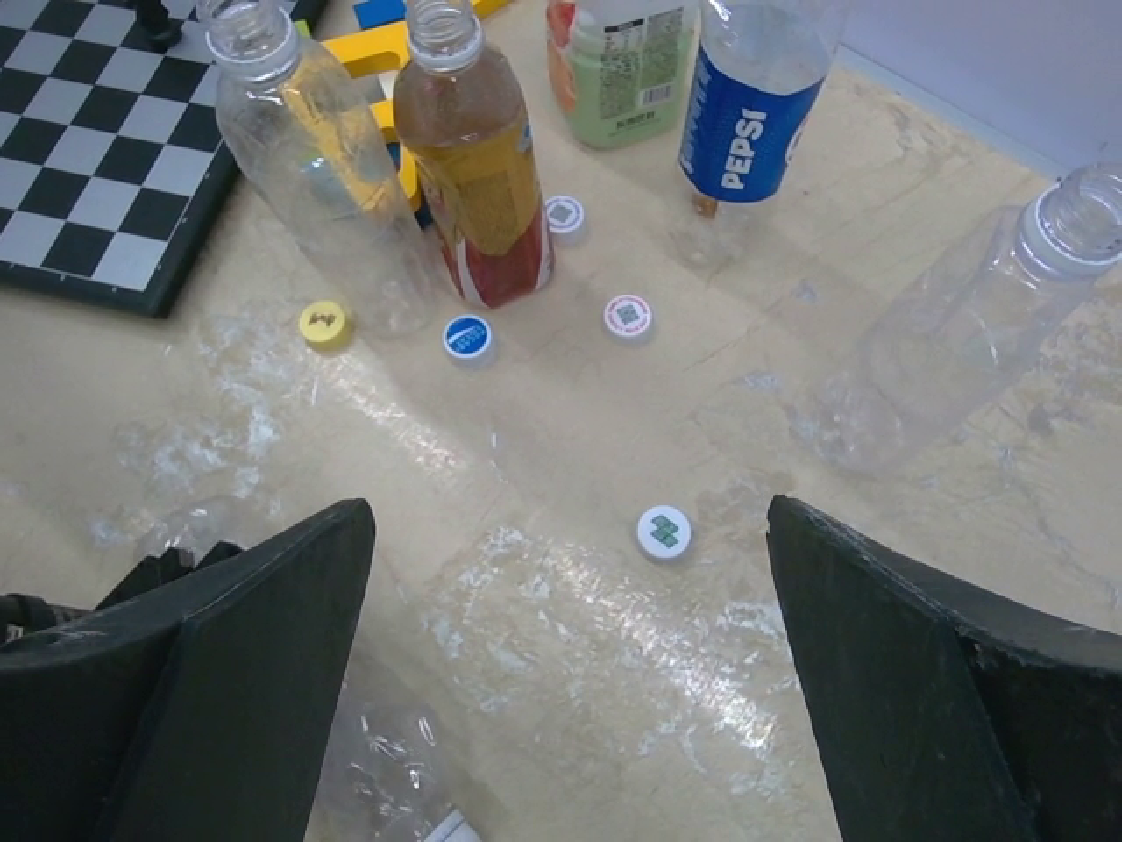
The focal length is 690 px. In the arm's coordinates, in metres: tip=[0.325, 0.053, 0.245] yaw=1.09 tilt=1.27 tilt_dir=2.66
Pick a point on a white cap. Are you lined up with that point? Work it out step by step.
White cap: at (663, 534)
Going straight down, the gripper lands at: (577, 635)
Gap right in the picture ≈ 0.046 m
Gap up in the picture ≈ 0.051 m
Picture right, in the arm's axes = (cos(yaw), sin(yaw)) = (cos(1.09), sin(1.09)) = (0.462, 0.887)
Picture up, in the arm's axes = (-sin(yaw), cos(yaw)) = (-0.887, 0.462)
Move = gap right * picture right + gap up * picture up = 0.046 * (0.462, 0.887) + 0.051 * (-0.887, 0.462) = (-0.024, 0.064) m
Target = tip + move = (0.325, 0.053) + (-0.024, 0.064) = (0.301, 0.117) m
Distance to move = sqrt((-0.024)^2 + 0.064^2) = 0.068 m
Lined up (within 0.02 m)? 0.068 >= 0.02, so no
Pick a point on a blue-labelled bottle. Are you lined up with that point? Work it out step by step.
Blue-labelled bottle: at (765, 57)
Going straight down, the gripper lands at: (577, 635)
Gap right in the picture ≈ 0.083 m
Gap up in the picture ≈ 0.222 m
Picture right, in the arm's axes = (cos(yaw), sin(yaw)) = (cos(1.09), sin(1.09)) = (0.462, 0.887)
Picture up, in the arm's axes = (-sin(yaw), cos(yaw)) = (-0.887, 0.462)
Move = gap right * picture right + gap up * picture up = 0.083 * (0.462, 0.887) + 0.222 * (-0.887, 0.462) = (-0.159, 0.176) m
Target = tip + move = (0.325, 0.053) + (-0.159, 0.176) = (0.166, 0.229) m
Distance to move = sqrt((-0.159)^2 + 0.176^2) = 0.237 m
Lined up (within 0.02 m)? 0.237 >= 0.02, so no
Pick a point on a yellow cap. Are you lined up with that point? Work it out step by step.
Yellow cap: at (325, 323)
Going straight down, the gripper lands at: (577, 635)
Gap right in the picture ≈ -0.152 m
Gap up in the picture ≈ 0.180 m
Picture right, in the arm's axes = (cos(yaw), sin(yaw)) = (cos(1.09), sin(1.09)) = (0.462, 0.887)
Picture up, in the arm's axes = (-sin(yaw), cos(yaw)) = (-0.887, 0.462)
Move = gap right * picture right + gap up * picture up = -0.152 * (0.462, 0.887) + 0.180 * (-0.887, 0.462) = (-0.230, -0.052) m
Target = tip + move = (0.325, 0.053) + (-0.230, -0.052) = (0.095, 0.001) m
Distance to move = sqrt((-0.230)^2 + (-0.052)^2) = 0.236 m
Lined up (within 0.02 m)? 0.236 >= 0.02, so no
